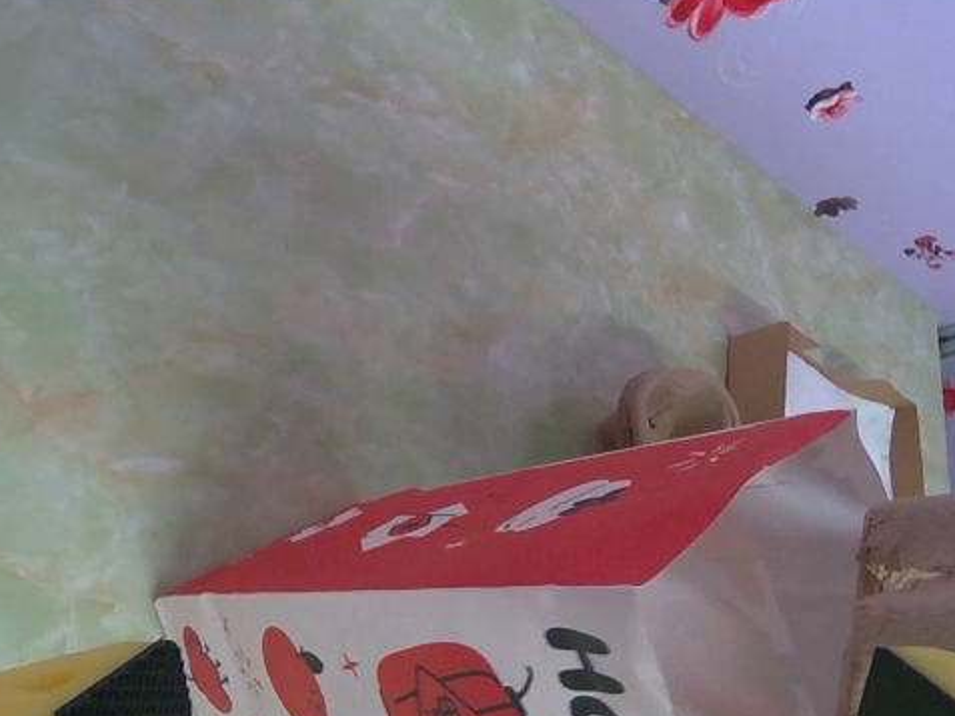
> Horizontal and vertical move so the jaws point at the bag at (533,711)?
I'd say 0.2 centimeters right and 6.4 centimeters down.
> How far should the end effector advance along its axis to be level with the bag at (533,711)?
Still 4.0 centimeters.
